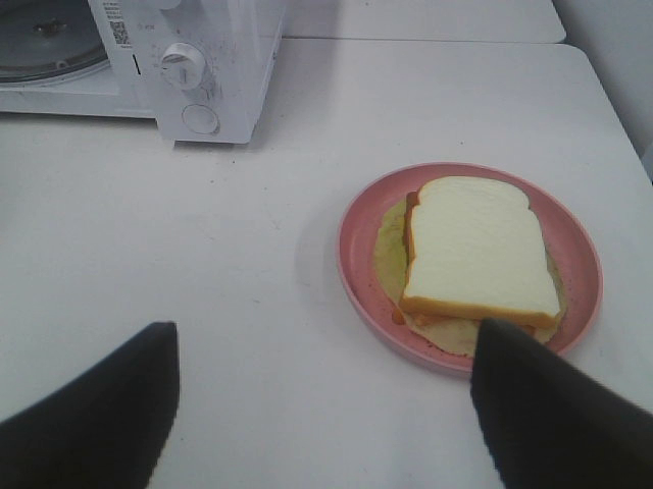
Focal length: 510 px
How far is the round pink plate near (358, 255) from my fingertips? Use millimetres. About 324 millimetres.
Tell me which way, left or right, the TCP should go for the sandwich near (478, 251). Right.
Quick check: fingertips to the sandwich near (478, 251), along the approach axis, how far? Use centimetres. About 25.8 centimetres.
